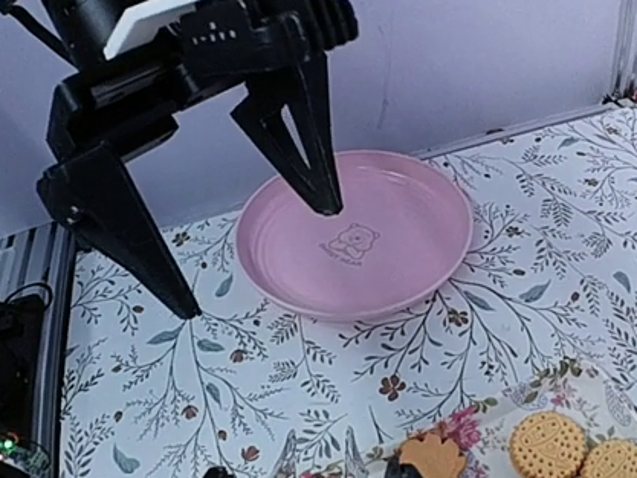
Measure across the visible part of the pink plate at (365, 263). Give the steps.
Real span ≈ 19.3 cm
Edge pixels: (249, 277), (465, 196)
Apparent span = √((465 − 249)² + (277 − 196)²) = 231 px
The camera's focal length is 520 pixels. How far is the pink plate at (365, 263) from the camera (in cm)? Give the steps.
Distance from the camera = focal length × real span / apparent span = 520 × 19.3 / 231 = 43.4 cm
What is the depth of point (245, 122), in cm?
26.5
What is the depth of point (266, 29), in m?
0.126
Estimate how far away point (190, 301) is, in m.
0.199
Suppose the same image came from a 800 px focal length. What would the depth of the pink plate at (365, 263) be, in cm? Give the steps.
Distance from the camera = focal length × real span / apparent span = 800 × 19.3 / 231 = 66.8 cm
